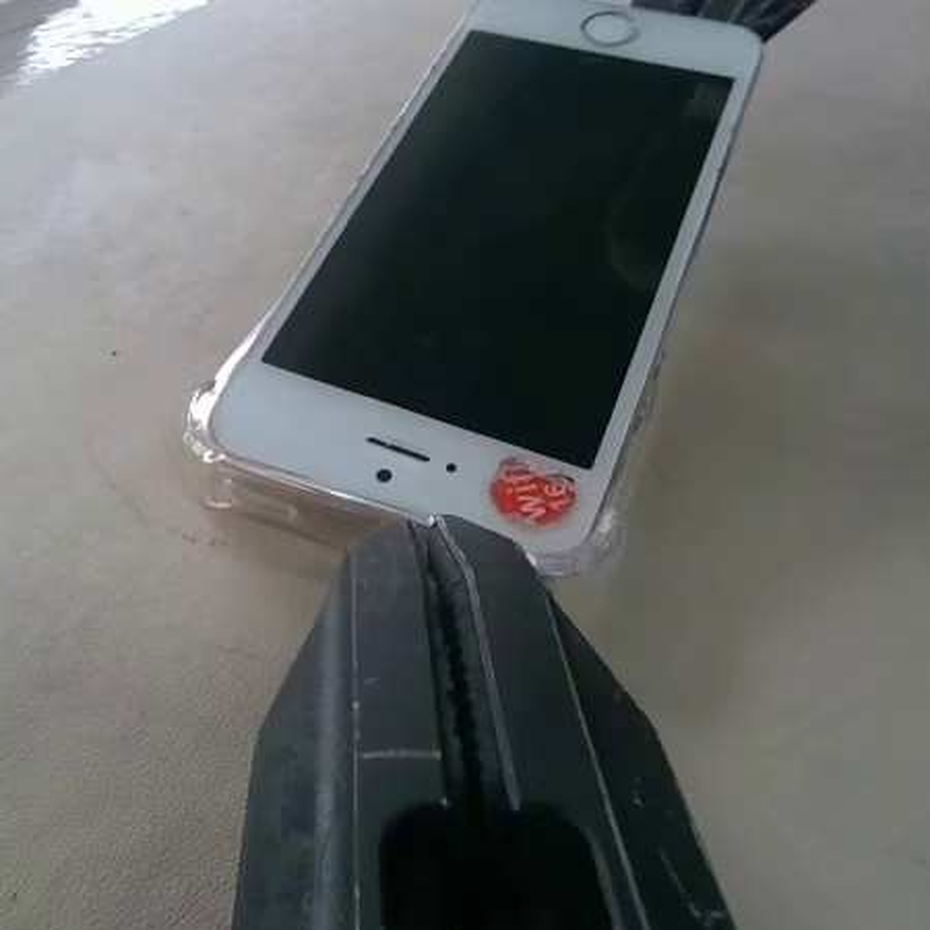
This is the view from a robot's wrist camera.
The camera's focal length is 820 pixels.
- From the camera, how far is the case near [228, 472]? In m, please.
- about 0.117 metres
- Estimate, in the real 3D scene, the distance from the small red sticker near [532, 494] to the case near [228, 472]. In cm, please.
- about 4.2 centimetres
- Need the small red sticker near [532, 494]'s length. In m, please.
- about 0.011 metres
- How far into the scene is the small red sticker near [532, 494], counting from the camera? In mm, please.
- about 111 millimetres
